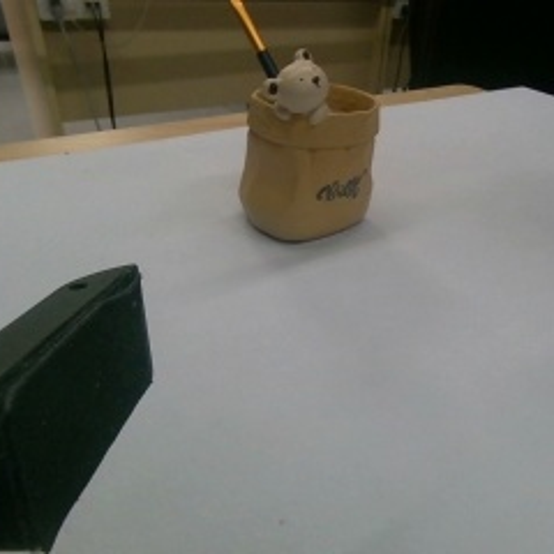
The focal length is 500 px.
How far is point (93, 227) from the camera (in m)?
0.30
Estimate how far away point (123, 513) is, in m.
0.16
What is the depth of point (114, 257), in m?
0.28
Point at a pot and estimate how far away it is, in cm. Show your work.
Location: (308, 162)
Edges: (302, 240), (318, 66)
Size in the image = sqrt((318 - 302)**2 + (240 - 66)**2) = 175 px
Real size ~ 9.7 cm
Depth = focal length * real size / size in the image = 500 * 9.7 / 175 = 27.7 cm
